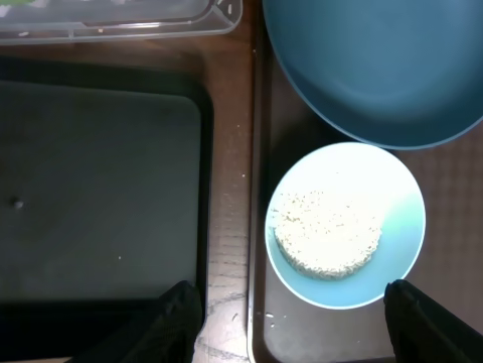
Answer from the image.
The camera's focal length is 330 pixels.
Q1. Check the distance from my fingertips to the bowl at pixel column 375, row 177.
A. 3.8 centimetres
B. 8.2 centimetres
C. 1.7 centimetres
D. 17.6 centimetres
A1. D. 17.6 centimetres

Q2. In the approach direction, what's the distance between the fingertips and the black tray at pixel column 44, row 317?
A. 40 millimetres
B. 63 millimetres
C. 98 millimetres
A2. C. 98 millimetres

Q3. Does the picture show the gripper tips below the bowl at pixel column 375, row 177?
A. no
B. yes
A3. B. yes

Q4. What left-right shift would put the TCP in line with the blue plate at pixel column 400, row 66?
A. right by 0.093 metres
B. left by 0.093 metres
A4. A. right by 0.093 metres

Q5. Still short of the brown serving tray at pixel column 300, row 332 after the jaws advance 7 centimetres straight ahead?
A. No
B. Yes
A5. B. Yes

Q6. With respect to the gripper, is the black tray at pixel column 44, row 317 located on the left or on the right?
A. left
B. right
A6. A. left

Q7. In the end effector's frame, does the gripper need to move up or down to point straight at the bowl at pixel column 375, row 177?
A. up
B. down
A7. B. down

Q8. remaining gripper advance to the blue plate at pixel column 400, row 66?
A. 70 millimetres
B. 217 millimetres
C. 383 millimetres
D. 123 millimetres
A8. B. 217 millimetres

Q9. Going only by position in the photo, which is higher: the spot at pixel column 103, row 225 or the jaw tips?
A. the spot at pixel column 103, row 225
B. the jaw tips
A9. A. the spot at pixel column 103, row 225

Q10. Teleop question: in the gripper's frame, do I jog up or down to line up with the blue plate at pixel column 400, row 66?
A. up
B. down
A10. A. up

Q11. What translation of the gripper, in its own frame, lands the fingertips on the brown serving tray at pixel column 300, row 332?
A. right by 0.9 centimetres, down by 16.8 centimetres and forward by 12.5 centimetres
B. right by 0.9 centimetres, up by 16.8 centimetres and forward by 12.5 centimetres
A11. A. right by 0.9 centimetres, down by 16.8 centimetres and forward by 12.5 centimetres

